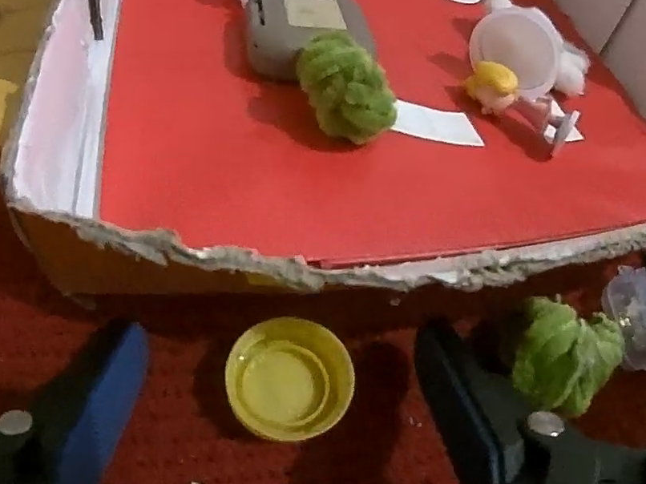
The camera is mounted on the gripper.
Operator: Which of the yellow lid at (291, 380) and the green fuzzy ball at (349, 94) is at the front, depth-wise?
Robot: yellow lid
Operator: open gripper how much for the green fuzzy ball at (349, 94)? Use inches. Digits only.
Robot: 1.0
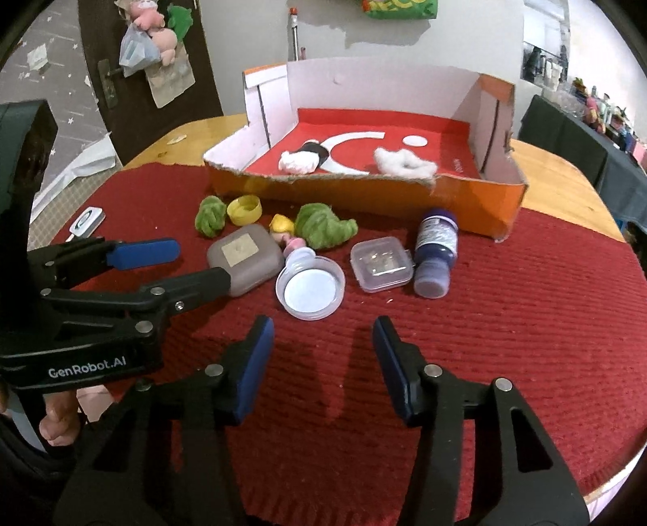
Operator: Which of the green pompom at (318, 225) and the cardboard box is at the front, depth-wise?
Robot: green pompom
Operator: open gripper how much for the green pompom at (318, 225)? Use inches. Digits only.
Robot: 1.5
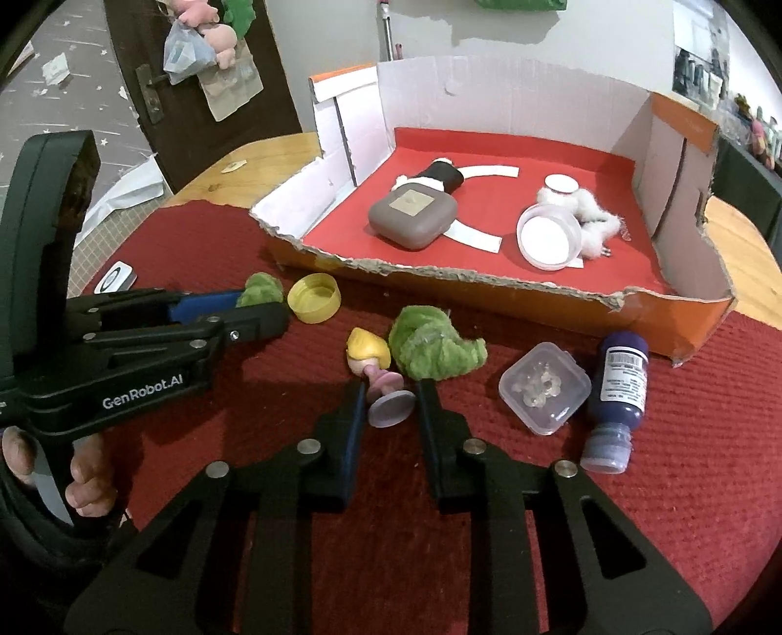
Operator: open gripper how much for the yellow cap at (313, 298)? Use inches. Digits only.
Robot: 1.2
